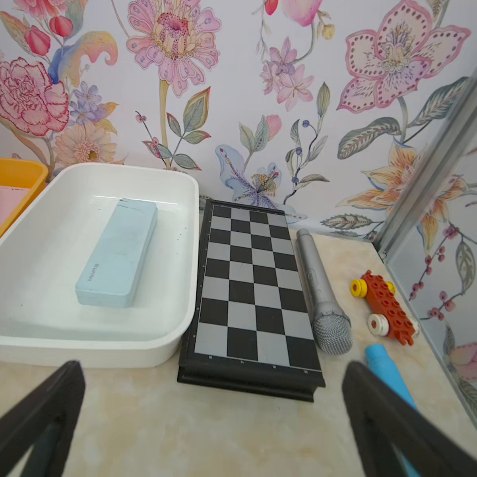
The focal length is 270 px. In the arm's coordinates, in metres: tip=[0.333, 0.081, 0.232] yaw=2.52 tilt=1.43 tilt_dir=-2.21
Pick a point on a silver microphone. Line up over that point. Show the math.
Silver microphone: pixel (332, 332)
Spot straight below the gripper: below the picture
Error right in the picture ≈ 0.167 m
Error up in the picture ≈ 0.158 m
Picture right, in the arm's axes = (cos(yaw), sin(yaw)) = (cos(2.52), sin(2.52)) = (-0.813, 0.582)
Picture up, in the arm's axes = (-sin(yaw), cos(yaw)) = (-0.582, -0.813)
Move = error right * picture right + error up * picture up = 0.167 * (-0.813, 0.582) + 0.158 * (-0.582, -0.813) = (-0.228, -0.031) m
New position = tip + move = (0.333, 0.081) + (-0.228, -0.031) = (0.105, 0.050) m
Length of the move = sqrt((-0.228)^2 + (-0.031)^2) = 0.230 m
Lined up to begin with (within 0.02 m)? 0.230 >= 0.02, so no
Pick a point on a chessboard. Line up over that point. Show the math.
Chessboard: pixel (247, 348)
Spot straight below the gripper: below the picture
Error right in the picture ≈ 0.058 m
Error up in the picture ≈ 0.132 m
Picture right, in the arm's axes = (cos(yaw), sin(yaw)) = (cos(2.52), sin(2.52)) = (-0.813, 0.582)
Picture up, in the arm's axes = (-sin(yaw), cos(yaw)) = (-0.582, -0.813)
Move = error right * picture right + error up * picture up = 0.058 * (-0.813, 0.582) + 0.132 * (-0.582, -0.813) = (-0.124, -0.074) m
New position = tip + move = (0.333, 0.081) + (-0.124, -0.074) = (0.209, 0.007) m
Length of the move = sqrt((-0.124)^2 + (-0.074)^2) = 0.144 m
Lined up to begin with (within 0.02 m)? 0.144 >= 0.02, so no
